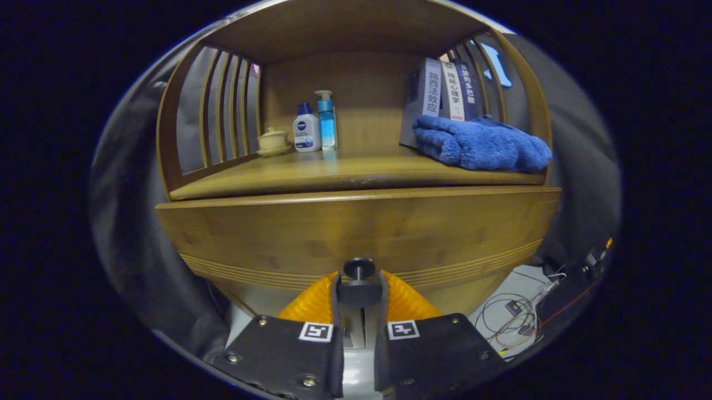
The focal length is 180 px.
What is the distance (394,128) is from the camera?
0.46m

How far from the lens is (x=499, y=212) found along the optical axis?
6.12 inches

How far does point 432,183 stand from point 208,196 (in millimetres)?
235

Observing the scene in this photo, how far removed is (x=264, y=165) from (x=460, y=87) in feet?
1.39

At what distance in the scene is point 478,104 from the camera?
26.0 cm

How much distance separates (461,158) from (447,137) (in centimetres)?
3.1

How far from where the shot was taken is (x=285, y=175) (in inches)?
6.39

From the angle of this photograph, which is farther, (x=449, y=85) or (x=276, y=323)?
(x=449, y=85)

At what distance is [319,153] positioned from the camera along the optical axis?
357 mm

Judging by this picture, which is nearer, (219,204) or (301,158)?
(219,204)

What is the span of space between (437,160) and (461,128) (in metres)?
0.07

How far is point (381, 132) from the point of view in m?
0.46

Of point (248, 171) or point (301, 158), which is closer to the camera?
point (248, 171)

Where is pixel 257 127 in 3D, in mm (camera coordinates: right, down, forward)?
(-289, -257, 406)

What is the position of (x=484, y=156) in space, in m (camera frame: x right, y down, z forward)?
(0.125, -0.059, 0.147)

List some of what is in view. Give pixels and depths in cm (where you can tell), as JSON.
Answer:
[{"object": "white bottle", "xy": [306, 129], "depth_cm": 37.8}, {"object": "drawer knob", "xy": [359, 268]}, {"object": "saucer", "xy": [273, 152], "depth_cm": 37.6}, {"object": "blue pump bottle", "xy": [326, 119], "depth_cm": 38.2}, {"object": "fluffy blue towel", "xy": [481, 145], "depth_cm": 14.5}]

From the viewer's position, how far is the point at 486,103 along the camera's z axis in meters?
0.24

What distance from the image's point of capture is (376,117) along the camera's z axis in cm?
44.5
